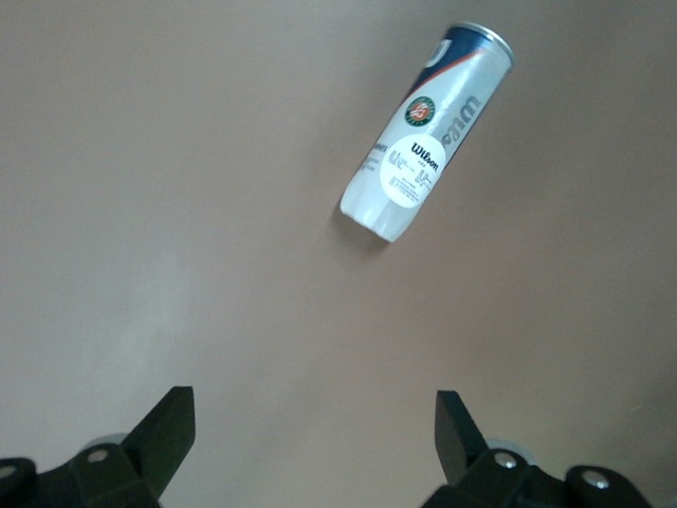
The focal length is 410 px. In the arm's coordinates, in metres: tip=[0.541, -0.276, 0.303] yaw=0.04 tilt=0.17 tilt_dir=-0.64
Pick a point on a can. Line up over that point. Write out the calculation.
Can: at (469, 64)
Spot straight below the gripper: (295, 262)
Offset right in the picture ~ 0.166 m
Offset up in the picture ~ 0.195 m
Picture right, in the arm's axes = (cos(yaw), sin(yaw)) = (cos(0.04), sin(0.04)) = (0.999, 0.040)
Picture up, in the arm's axes = (-sin(yaw), cos(yaw)) = (-0.040, 0.999)
Move = offset right * picture right + offset up * picture up = 0.166 * (0.999, 0.040) + 0.195 * (-0.040, 0.999) = (0.158, 0.201) m
Target = tip + move = (0.541, -0.276) + (0.158, 0.201) = (0.699, -0.075) m
Distance to move = sqrt(0.158**2 + 0.201**2) = 0.256 m
Lined up already (within 0.02 m)? 0.256 >= 0.02, so no
